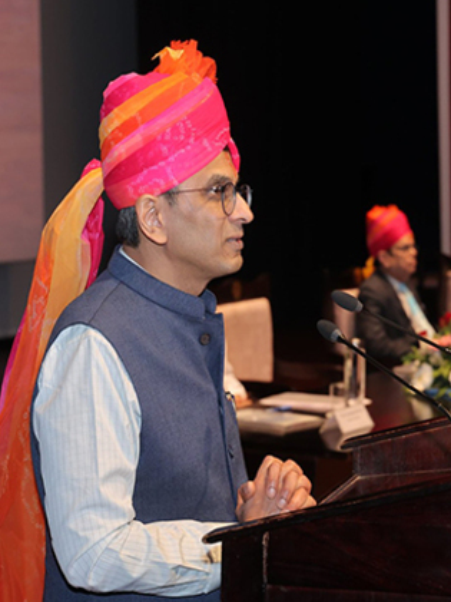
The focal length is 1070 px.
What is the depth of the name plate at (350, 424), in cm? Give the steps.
Edges: (321, 439), (367, 410)
Actual size: about 15.5 cm
Size in pixels = sqrt((367 - 321)^2 + (439 - 410)^2) = 54 px
Depth = focal length * actual size / size in pixels = 1070 * 15.5 / 54 = 307.1 cm
